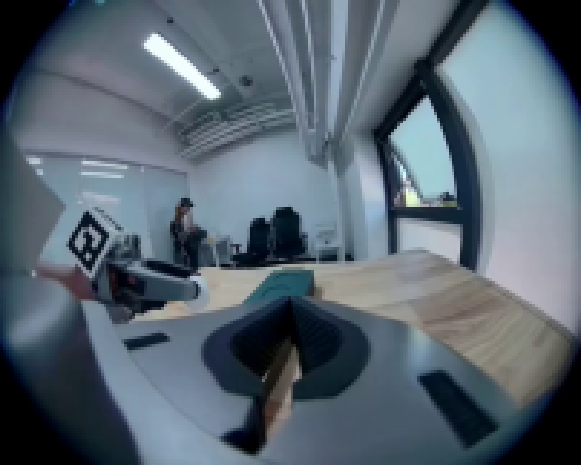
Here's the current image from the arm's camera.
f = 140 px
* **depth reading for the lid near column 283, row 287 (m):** 0.37
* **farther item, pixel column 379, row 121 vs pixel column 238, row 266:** pixel column 238, row 266
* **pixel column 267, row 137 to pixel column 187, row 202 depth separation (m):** 0.39
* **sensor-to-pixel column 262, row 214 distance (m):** 2.68
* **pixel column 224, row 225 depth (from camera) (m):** 2.86
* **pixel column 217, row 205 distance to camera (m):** 2.82
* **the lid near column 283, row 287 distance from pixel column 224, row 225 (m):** 2.90
